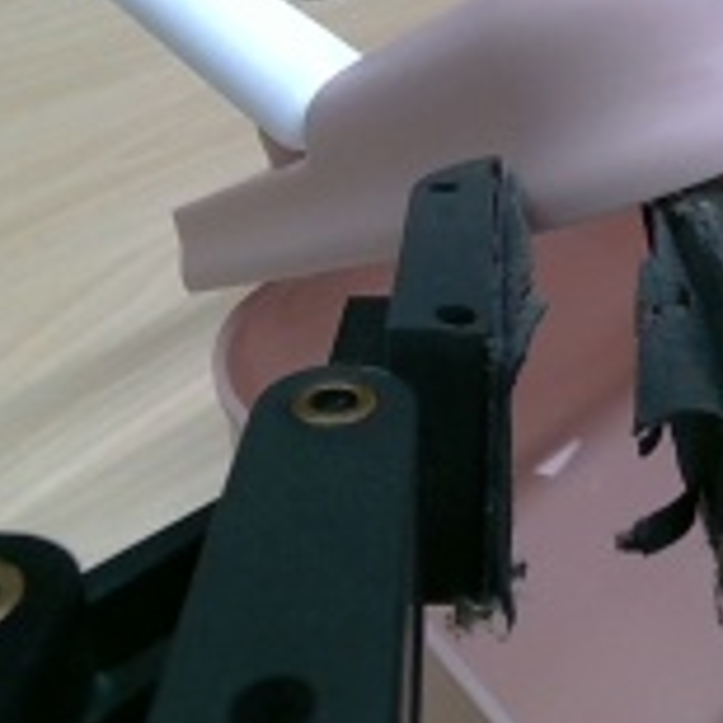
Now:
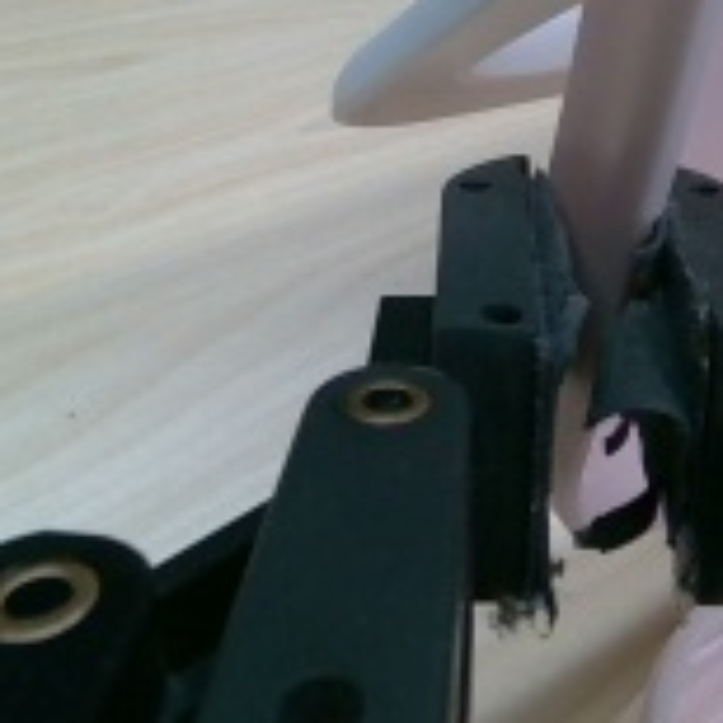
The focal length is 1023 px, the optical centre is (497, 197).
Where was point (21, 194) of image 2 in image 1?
out of view
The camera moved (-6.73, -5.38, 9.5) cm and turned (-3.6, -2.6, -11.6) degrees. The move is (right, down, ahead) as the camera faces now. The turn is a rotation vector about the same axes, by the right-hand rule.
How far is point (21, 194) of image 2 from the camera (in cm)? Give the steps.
Same point in image 1: out of view, so can't triangulate
Depth by eye ≈ 31.2 cm
